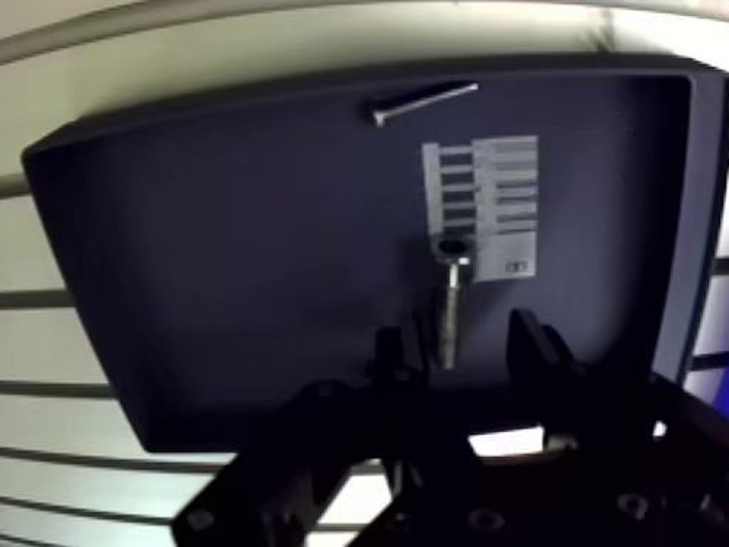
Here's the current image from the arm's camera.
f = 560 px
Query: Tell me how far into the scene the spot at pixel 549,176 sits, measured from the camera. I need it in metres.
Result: 0.168 m
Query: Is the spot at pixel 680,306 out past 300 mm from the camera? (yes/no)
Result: No
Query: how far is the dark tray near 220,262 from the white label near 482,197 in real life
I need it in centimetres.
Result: 8.9 cm
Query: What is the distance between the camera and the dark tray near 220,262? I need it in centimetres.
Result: 18.5 cm
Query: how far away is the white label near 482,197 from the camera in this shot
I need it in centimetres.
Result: 17.2 cm
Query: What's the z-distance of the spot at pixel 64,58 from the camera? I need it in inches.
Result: 6.1 in
